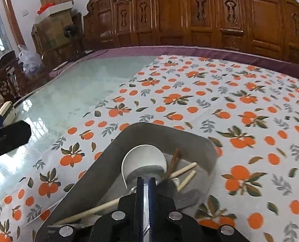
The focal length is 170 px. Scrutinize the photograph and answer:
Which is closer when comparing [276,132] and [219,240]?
[219,240]

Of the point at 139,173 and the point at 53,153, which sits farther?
the point at 53,153

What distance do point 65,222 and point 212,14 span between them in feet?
4.278

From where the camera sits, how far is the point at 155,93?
15.19 inches

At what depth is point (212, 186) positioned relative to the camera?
185 mm

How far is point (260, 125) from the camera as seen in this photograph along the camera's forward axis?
25.2cm

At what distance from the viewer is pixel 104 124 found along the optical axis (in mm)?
328

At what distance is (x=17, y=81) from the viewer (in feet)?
3.617

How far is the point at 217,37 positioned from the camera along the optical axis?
3.263ft

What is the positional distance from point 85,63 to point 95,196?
2.565 ft

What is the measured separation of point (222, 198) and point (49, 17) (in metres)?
2.030

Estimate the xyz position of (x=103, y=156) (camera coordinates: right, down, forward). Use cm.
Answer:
(-5.4, 4.2, 19.0)

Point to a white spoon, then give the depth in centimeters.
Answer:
(143, 160), 20.3 centimeters

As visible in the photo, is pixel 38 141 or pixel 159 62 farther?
pixel 159 62

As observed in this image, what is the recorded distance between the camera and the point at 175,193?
7.17 inches

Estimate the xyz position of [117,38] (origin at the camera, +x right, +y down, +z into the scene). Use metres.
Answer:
(-0.292, -0.816, 1.450)

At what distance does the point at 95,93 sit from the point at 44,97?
285 millimetres

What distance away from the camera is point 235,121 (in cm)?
27.1
